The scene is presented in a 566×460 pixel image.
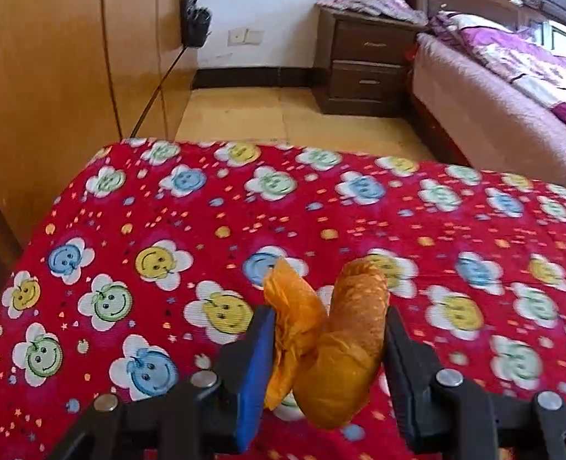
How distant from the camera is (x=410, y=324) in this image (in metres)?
0.185

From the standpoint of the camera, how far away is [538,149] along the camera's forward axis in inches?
28.61

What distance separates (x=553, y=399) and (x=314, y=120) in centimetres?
155.4

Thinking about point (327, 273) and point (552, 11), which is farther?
point (552, 11)

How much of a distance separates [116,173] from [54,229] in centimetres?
7.7

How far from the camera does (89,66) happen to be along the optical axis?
0.451 metres

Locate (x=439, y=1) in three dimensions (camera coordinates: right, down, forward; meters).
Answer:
(0.754, -1.184, 1.316)

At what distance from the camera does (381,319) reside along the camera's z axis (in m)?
0.100

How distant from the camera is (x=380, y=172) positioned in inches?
11.35

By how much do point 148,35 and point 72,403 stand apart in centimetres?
89.5

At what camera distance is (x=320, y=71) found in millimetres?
1545

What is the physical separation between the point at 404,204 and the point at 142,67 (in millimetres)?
777

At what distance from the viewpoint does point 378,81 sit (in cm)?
143.8

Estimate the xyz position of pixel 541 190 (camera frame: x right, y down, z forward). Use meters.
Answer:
(0.283, -0.044, 0.294)

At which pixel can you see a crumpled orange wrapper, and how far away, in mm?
(335, 349), 94 mm

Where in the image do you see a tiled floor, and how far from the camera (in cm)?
(279,111), 155.6 cm

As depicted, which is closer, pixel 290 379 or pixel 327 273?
pixel 290 379

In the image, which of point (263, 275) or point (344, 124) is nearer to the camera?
point (263, 275)

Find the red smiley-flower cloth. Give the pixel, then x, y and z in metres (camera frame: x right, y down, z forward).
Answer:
(125,217), at (-0.120, -0.009, 0.238)

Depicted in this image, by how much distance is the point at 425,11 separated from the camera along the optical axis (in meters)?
1.343
